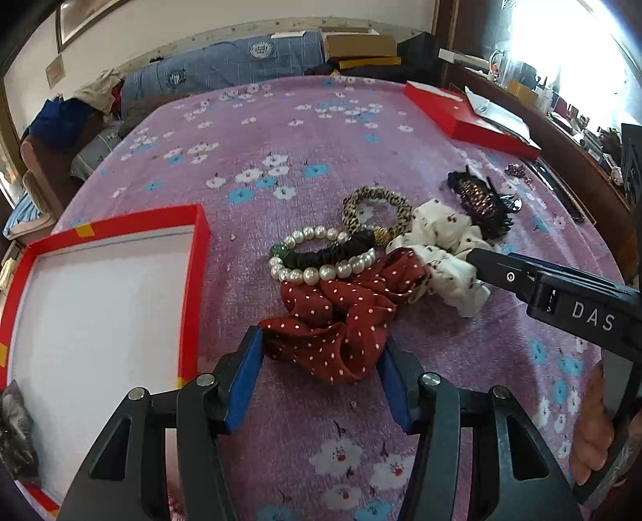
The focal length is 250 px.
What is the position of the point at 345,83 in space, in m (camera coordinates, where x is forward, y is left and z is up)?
(0.423, -0.057, 0.398)

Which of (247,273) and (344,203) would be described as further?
(344,203)

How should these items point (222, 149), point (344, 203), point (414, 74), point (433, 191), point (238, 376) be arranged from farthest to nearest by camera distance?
point (414, 74) → point (222, 149) → point (433, 191) → point (344, 203) → point (238, 376)

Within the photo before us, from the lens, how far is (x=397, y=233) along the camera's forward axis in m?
0.18

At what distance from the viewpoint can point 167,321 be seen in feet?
0.45

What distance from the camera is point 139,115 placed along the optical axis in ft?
3.33

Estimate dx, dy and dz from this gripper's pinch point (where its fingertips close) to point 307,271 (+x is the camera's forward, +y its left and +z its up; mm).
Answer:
(4, 6, 33)

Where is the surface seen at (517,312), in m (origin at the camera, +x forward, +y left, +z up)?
(0.148, -0.158, -0.036)

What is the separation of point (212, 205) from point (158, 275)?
8.2 cm

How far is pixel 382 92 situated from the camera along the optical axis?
0.42 metres

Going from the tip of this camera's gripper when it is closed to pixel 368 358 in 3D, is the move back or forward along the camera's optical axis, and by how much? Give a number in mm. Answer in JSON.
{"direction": "back", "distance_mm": 36}

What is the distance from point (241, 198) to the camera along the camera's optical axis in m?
0.21

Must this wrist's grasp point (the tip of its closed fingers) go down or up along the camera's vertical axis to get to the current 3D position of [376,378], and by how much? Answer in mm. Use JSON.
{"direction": "down", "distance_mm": 28}

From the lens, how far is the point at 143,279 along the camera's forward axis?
0.15m

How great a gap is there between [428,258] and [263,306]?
104mm

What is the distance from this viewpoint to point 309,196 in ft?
0.69

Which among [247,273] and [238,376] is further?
[247,273]

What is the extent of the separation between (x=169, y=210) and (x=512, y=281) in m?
0.23

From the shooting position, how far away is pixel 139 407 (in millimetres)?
54

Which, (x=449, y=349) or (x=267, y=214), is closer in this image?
(x=449, y=349)

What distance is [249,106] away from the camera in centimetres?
35.3

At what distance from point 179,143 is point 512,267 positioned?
0.40 meters

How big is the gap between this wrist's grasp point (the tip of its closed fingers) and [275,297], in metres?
0.04

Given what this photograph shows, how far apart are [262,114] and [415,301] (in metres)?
0.35

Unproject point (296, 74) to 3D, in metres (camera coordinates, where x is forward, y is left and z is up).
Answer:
(1.081, 0.129, 1.098)

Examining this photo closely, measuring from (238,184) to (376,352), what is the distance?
7.85 inches

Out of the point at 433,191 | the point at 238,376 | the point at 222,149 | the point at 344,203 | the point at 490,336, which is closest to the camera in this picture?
the point at 238,376
